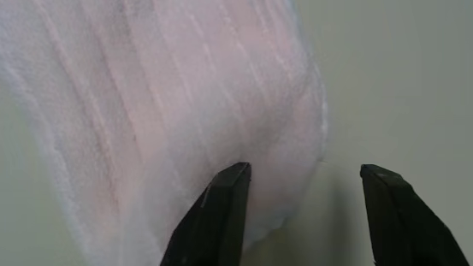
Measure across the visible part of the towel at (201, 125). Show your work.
Real size ≈ 13.6 cm
Edges: (32, 125), (326, 125)
Size in the image = 326 - 32 = 294 px
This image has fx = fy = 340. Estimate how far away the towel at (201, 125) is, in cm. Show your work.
Depth = focal length * real size / size in the image = 340 * 13.6 / 294 = 15.7 cm
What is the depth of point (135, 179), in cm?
14.6
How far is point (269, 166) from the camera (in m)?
0.157
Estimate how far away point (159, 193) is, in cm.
14.2
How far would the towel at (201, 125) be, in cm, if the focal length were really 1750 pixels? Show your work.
Depth = focal length * real size / size in the image = 1750 * 13.6 / 294 = 81.0 cm
